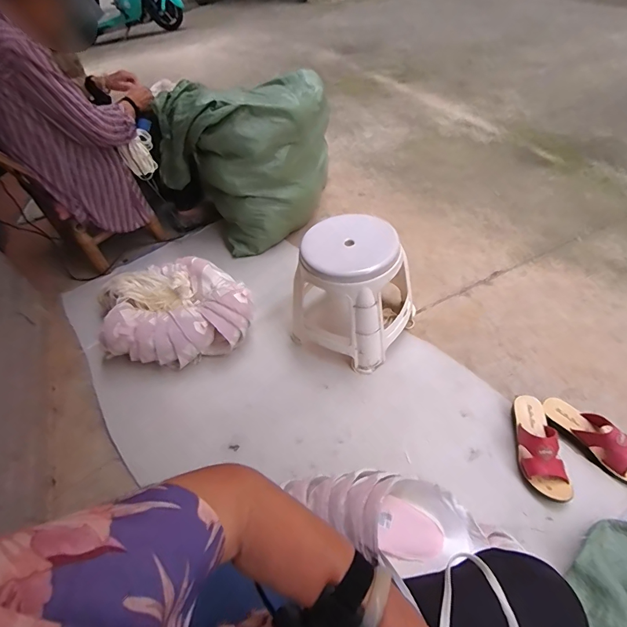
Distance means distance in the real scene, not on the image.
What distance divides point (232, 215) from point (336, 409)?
748 millimetres

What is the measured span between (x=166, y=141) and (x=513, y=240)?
4.072 feet

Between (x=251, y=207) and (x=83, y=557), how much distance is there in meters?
1.221

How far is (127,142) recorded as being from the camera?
1.238m

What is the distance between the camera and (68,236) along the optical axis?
1514mm

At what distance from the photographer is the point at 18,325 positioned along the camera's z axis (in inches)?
42.87

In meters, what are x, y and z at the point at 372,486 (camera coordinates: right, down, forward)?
(0.091, 0.267, 0.614)

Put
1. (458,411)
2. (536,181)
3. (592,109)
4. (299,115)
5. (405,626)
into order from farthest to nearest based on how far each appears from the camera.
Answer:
1. (592,109)
2. (536,181)
3. (299,115)
4. (458,411)
5. (405,626)

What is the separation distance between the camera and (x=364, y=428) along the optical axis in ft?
3.193

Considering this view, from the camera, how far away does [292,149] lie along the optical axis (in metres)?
1.270

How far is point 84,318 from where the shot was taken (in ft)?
4.121

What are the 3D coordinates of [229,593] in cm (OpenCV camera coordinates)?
(-10.5, 35.1, 49.8)

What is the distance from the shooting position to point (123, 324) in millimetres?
1039

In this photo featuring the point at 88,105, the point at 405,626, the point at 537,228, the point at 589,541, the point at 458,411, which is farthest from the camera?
the point at 537,228

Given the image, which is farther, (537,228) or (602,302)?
(537,228)

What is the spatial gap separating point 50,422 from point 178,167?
0.852 meters

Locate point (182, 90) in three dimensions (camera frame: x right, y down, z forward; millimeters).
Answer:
(-418, -713, 1273)

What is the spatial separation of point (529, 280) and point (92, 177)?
1.410 meters

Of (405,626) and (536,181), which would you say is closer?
(405,626)

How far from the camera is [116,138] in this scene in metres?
1.199

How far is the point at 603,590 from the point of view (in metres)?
0.689

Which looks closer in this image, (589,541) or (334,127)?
(589,541)

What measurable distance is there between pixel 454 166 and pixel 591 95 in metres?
1.022
